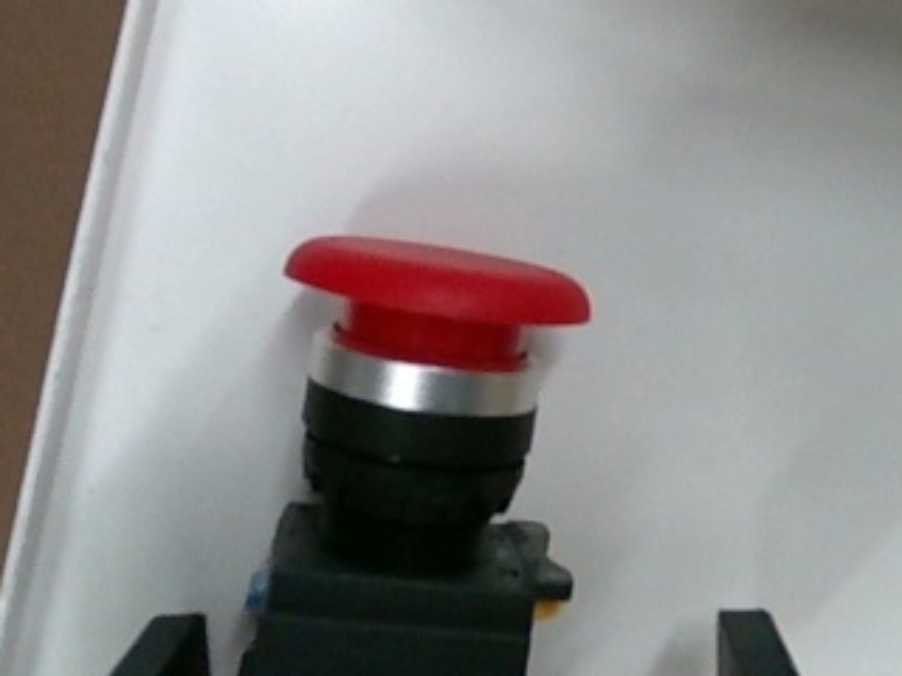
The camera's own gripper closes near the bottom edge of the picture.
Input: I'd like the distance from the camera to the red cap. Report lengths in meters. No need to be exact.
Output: 0.12 m.
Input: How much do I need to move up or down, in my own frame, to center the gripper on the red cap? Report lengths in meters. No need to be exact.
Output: 0.06 m up.
